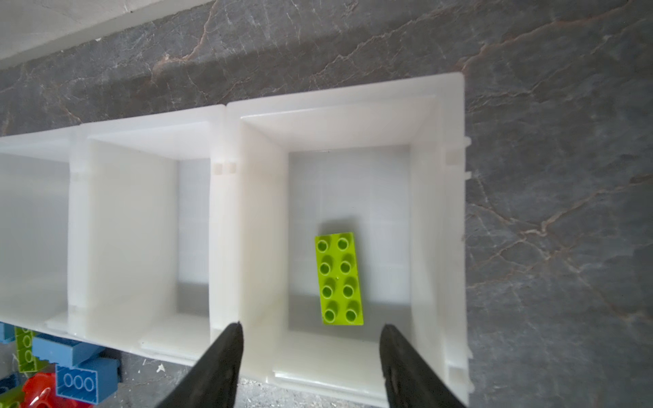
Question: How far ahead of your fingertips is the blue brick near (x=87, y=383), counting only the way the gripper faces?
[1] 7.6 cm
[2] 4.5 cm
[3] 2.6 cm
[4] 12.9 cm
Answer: 1

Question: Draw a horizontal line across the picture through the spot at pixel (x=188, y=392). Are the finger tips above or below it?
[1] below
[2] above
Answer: 2

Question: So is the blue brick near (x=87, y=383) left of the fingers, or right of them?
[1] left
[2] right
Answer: 1

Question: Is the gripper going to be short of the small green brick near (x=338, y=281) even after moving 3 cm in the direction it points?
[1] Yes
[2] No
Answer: 1

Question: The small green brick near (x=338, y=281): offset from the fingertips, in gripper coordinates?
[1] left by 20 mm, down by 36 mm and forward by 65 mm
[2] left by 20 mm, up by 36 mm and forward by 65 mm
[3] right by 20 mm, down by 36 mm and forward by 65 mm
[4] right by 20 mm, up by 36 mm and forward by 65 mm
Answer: 3

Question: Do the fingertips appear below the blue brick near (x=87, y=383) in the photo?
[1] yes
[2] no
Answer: 2

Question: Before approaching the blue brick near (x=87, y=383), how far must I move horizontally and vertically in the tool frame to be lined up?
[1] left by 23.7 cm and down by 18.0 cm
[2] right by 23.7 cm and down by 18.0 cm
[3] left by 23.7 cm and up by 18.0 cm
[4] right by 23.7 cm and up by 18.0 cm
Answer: 1

